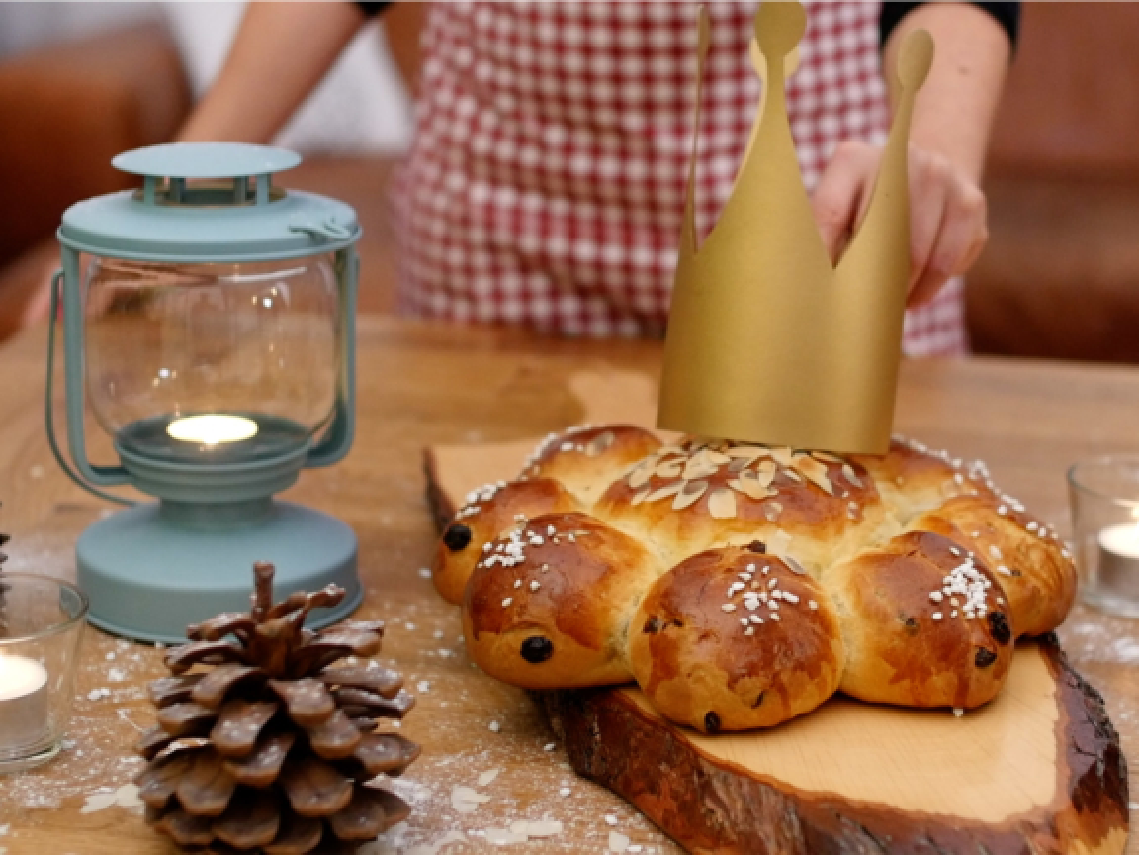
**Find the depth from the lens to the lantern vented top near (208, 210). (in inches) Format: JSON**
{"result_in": 39.9}

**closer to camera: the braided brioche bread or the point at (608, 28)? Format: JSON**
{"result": "braided brioche bread"}

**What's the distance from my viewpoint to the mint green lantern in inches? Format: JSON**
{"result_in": 41.6}

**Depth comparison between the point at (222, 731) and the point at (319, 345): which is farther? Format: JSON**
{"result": "point at (319, 345)"}

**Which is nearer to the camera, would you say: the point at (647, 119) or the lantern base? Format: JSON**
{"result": "lantern base"}

